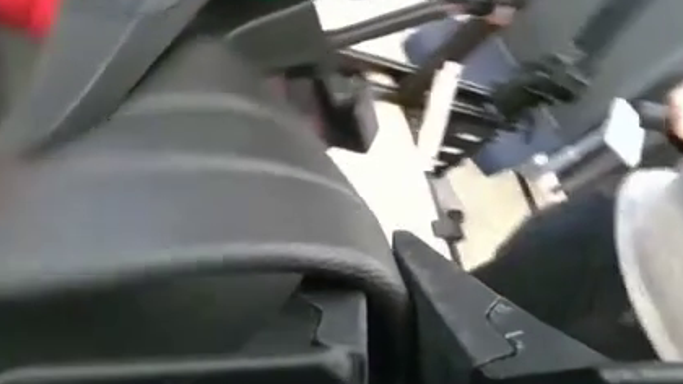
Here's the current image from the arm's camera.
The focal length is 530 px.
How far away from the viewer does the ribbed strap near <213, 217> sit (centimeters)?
approximately 8.9cm
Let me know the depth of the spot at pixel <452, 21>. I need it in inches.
approximately 27.6in
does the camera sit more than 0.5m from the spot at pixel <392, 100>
yes
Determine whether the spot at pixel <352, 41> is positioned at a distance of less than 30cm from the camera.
no
